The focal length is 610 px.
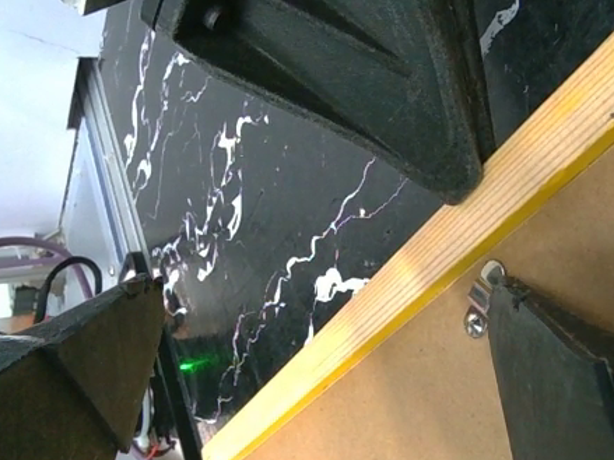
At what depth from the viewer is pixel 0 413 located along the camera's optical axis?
83mm

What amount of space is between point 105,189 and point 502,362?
18.50 inches

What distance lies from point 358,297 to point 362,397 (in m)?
0.040

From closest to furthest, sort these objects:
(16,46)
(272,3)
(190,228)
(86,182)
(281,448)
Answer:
(272,3)
(281,448)
(190,228)
(16,46)
(86,182)

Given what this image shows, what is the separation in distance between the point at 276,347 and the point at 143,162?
215 millimetres

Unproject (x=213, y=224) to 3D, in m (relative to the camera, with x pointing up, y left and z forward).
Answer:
(0.003, 0.051, 0.337)

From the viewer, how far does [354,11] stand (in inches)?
5.02

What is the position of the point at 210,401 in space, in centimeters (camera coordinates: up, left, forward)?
(-10.0, 5.5, 36.0)

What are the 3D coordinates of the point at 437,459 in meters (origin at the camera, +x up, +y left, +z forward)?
(-0.068, -0.039, 0.177)

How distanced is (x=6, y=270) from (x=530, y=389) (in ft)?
2.403

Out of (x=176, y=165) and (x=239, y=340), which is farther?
(x=176, y=165)

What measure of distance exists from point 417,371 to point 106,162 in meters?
0.417

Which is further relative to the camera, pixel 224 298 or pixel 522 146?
pixel 224 298

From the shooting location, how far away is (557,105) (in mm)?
125

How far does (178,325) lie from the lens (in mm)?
400

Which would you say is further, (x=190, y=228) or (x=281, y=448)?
(x=190, y=228)

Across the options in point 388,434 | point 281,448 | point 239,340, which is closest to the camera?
point 388,434

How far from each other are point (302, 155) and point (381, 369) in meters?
0.098

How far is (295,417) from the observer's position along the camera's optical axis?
249 mm

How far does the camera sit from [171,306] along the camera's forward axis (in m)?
0.409

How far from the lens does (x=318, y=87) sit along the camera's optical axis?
145 millimetres

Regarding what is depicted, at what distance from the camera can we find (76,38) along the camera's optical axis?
0.536 meters

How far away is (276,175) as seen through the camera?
273 millimetres
